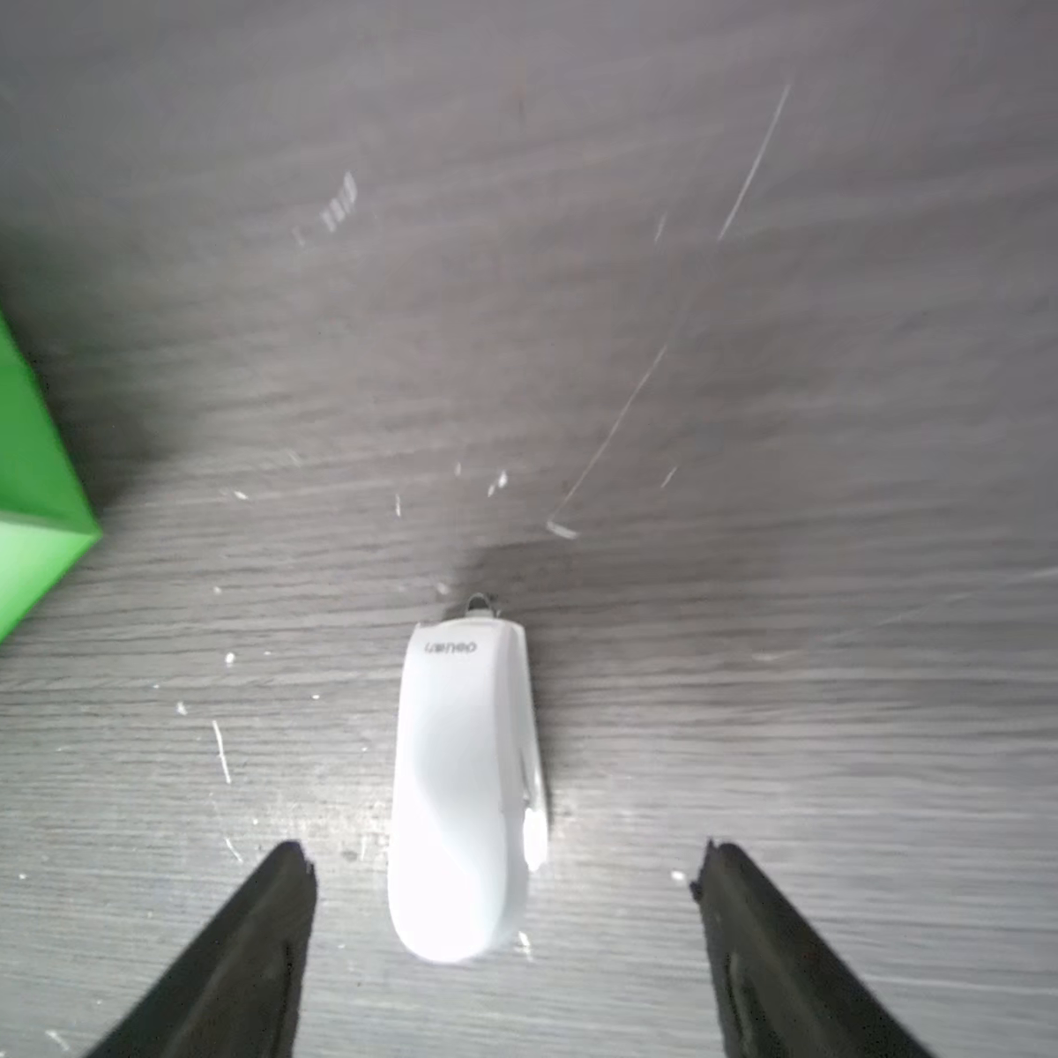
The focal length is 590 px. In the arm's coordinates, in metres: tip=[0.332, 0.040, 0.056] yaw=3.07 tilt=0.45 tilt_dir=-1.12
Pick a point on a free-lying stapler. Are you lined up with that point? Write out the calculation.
Free-lying stapler: at (458, 799)
Going straight down, the gripper lands at: (572, 748)
Gap right in the picture ≈ -0.015 m
Gap up in the picture ≈ 0.004 m
Picture right, in the arm's axes = (cos(yaw), sin(yaw)) = (cos(3.07), sin(3.07)) = (-0.997, 0.072)
Picture up, in the arm's axes = (-sin(yaw), cos(yaw)) = (-0.072, -0.997)
Move = gap right × picture right + gap up × picture up = -0.015 × (-0.997, 0.072) + 0.004 × (-0.072, -0.997) = (0.015, -0.005) m
New position = tip + move = (0.332, 0.040) + (0.015, -0.005) = (0.347, 0.035) m
Distance to move = √(0.015² + (-0.005)²) = 0.016 m
Lined up (within 0.02 m)? 0.016 < 0.02, so yes
